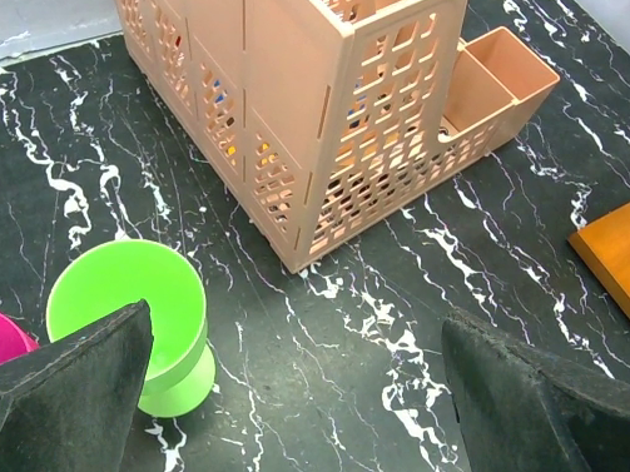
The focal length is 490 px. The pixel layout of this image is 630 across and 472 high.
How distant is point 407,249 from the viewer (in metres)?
0.48

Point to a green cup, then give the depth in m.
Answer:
[177,297], 0.292 m

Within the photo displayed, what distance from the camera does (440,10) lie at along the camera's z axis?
25.4cm

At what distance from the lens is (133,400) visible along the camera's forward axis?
0.430 feet

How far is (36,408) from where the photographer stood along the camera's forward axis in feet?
0.27

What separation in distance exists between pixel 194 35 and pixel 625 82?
0.56 metres

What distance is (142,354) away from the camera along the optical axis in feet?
0.45

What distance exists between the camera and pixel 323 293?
1.482 ft

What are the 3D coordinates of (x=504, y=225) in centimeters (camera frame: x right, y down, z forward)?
(19.5, -1.0, 51.2)

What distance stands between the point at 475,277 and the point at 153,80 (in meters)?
0.39

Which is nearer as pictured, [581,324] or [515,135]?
[581,324]

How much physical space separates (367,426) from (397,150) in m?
0.23

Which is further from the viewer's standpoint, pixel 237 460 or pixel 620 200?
pixel 620 200

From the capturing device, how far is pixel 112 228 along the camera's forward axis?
0.45 m

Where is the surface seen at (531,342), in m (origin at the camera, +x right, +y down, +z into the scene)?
(0.202, 0.099, 0.457)

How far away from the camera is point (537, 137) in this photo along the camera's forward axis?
574 mm

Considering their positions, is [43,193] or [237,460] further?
[43,193]

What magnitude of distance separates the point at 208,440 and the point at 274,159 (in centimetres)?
22.6
